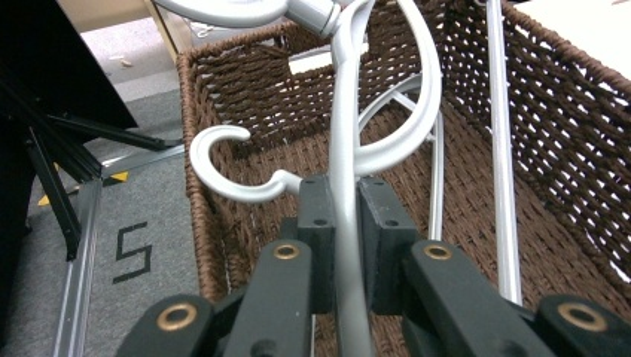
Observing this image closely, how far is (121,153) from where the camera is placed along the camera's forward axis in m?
1.352

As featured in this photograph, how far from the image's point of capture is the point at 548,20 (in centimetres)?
47.8

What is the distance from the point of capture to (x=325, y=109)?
352mm

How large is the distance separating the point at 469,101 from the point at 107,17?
159.9 centimetres

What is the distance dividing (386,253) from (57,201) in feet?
4.468

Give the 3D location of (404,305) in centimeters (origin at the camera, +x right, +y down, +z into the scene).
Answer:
(2.1, 2.9, 7.4)

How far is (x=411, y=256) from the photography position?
0.231 feet

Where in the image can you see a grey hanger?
(343, 149)

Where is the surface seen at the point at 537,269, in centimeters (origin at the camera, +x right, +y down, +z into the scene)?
(16.9, 6.9, 24.1)

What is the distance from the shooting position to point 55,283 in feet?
3.348

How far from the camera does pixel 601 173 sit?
0.218 metres

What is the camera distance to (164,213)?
3.775 ft

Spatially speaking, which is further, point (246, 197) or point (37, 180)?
point (37, 180)

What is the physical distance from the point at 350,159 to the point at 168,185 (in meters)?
1.265

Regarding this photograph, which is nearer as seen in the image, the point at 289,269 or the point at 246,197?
the point at 289,269

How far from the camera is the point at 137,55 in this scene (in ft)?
6.338

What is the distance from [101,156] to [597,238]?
1.573m

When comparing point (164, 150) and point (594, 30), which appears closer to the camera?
point (594, 30)
